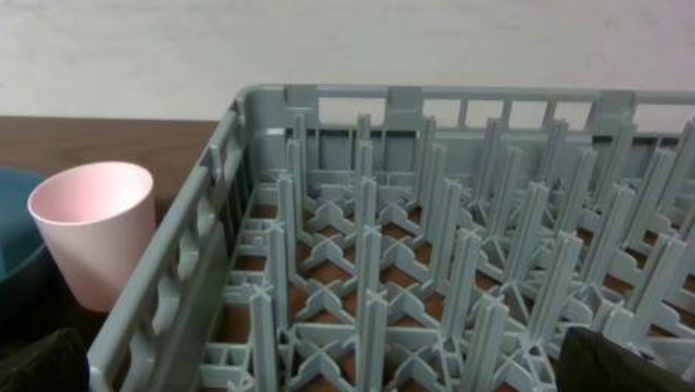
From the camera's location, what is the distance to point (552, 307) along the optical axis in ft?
0.954

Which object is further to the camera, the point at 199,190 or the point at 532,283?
the point at 532,283

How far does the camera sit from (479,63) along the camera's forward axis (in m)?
0.569

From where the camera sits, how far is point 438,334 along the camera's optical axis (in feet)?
0.987

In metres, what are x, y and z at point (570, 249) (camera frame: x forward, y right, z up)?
(0.270, 0.120, -0.029)

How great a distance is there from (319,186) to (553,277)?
0.216 meters

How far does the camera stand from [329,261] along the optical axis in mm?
373

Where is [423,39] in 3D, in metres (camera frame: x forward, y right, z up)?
(0.557, 0.086, 0.178)

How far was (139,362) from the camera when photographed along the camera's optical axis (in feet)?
0.679

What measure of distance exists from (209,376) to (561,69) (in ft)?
1.655

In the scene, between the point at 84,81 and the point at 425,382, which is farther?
the point at 84,81

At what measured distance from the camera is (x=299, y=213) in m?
0.392

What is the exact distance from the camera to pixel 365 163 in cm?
41.0

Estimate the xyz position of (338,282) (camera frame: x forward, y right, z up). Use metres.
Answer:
(0.342, -0.007, -0.060)

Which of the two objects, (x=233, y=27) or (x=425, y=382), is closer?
(x=425, y=382)

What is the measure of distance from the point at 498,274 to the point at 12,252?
14.97 inches

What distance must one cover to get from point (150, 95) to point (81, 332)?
374mm

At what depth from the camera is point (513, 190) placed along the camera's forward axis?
1.262ft

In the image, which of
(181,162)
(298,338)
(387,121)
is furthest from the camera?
(181,162)

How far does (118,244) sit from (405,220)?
0.226 meters

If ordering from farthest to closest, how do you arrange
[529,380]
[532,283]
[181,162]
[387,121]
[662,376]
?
[181,162] > [387,121] > [532,283] > [529,380] > [662,376]

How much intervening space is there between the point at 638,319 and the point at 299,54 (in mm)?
428

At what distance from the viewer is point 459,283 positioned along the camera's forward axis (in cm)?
28.9
